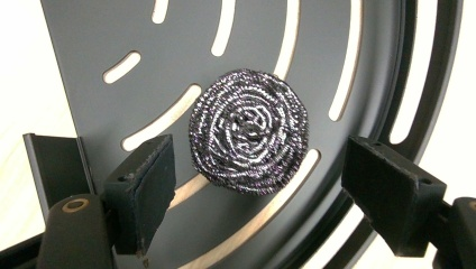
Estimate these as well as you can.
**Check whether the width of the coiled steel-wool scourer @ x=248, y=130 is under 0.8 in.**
No

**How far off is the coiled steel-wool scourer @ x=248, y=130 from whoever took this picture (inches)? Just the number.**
4.1

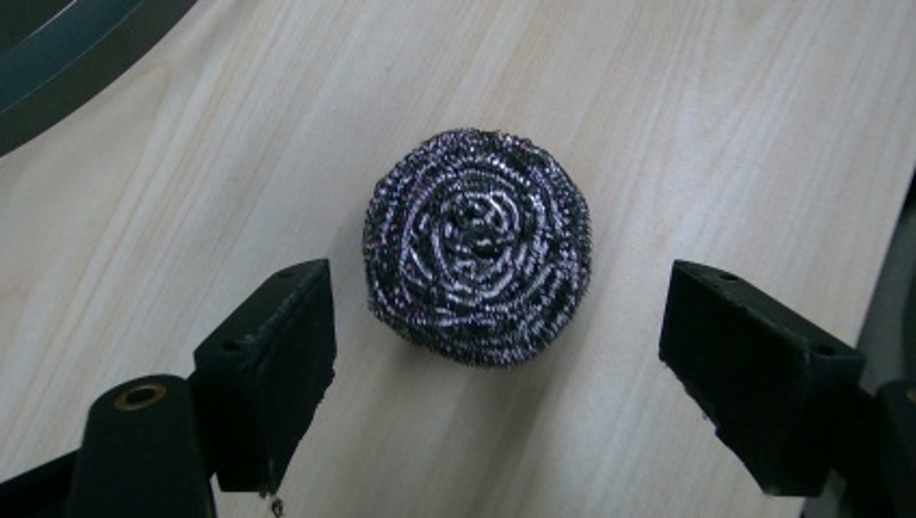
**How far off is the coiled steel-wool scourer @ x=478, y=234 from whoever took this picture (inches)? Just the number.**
4.1

